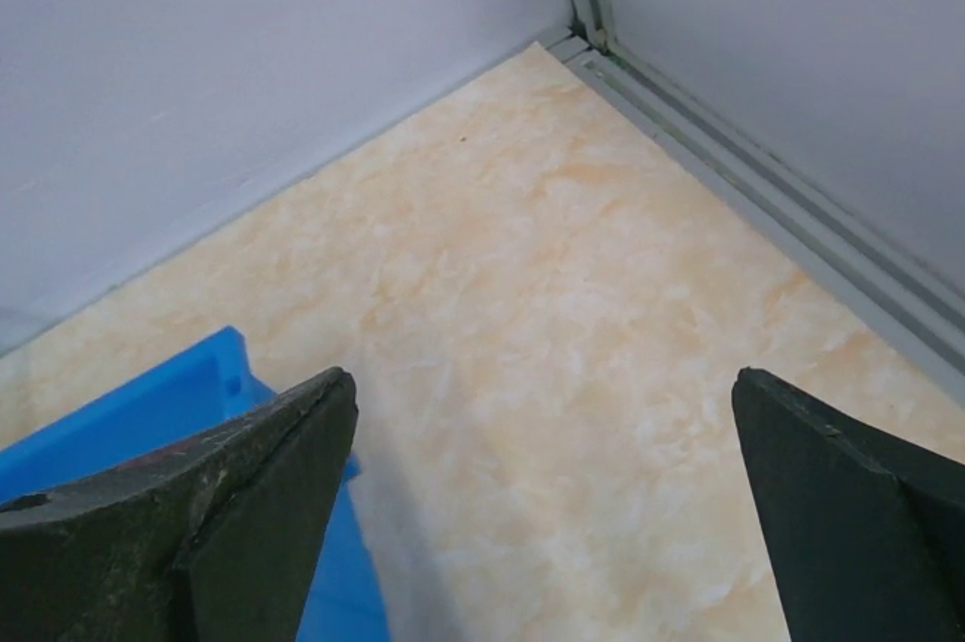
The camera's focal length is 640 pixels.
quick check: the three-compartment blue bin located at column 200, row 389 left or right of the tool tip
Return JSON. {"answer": "left"}
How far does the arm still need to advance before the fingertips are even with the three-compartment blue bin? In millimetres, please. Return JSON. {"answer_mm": 85}
